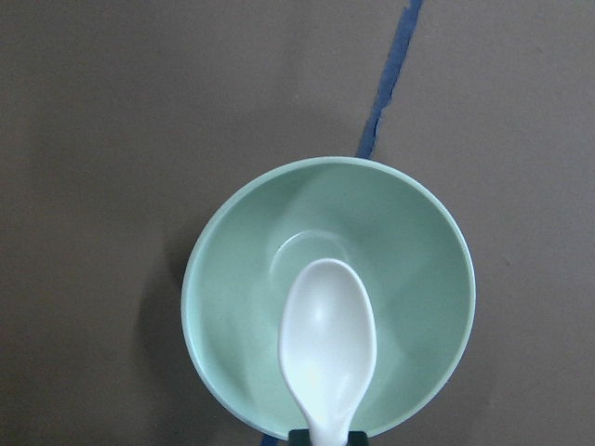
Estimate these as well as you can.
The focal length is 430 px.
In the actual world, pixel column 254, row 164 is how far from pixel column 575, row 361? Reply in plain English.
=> Between pixel column 254, row 164 and pixel column 575, row 361, the distance is 242 millimeters.
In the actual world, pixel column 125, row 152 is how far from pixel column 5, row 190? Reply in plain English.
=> Between pixel column 125, row 152 and pixel column 5, row 190, the distance is 66 millimeters.
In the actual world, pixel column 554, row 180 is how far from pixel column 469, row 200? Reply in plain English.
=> Between pixel column 554, row 180 and pixel column 469, row 200, the distance is 55 millimeters.
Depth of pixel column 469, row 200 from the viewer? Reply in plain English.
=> The distance between the lens and pixel column 469, row 200 is 257 millimeters.
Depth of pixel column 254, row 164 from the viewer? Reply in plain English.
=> Looking through the camera, pixel column 254, row 164 is about 240 millimeters away.
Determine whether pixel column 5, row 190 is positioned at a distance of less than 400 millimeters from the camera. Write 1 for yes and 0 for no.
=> 1
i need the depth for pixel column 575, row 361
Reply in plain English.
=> Pixel column 575, row 361 appears at a camera distance of 280 millimeters.
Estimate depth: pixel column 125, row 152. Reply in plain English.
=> In this image, the depth of pixel column 125, row 152 is roughly 231 millimeters.
